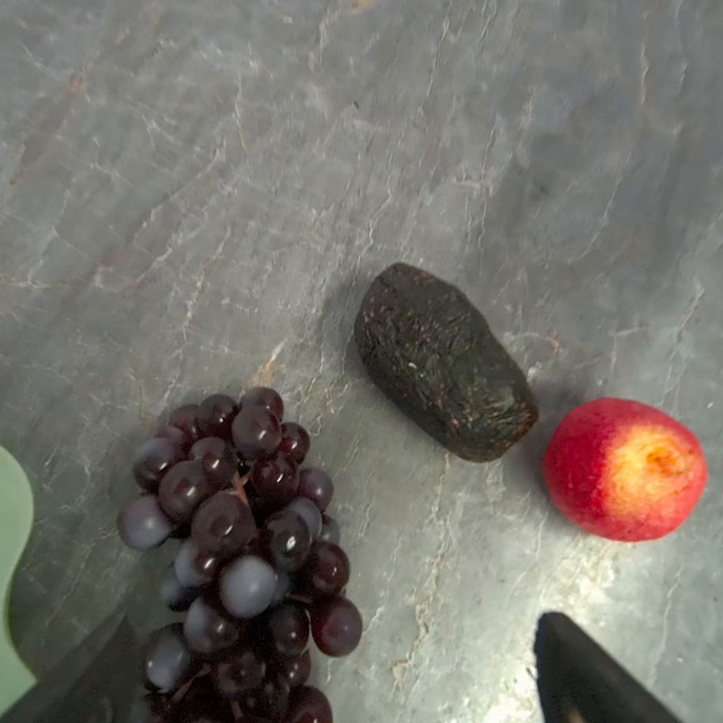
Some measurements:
Q1. To keep the blackish-green oval avocado from colliding with the red apple, which sideways direction in the image should it not be moved, left or right?
A1. Right.

Q2. Would pushing the blackish-green oval avocado toward the red apple send it rightward in this image?
A2. Yes.

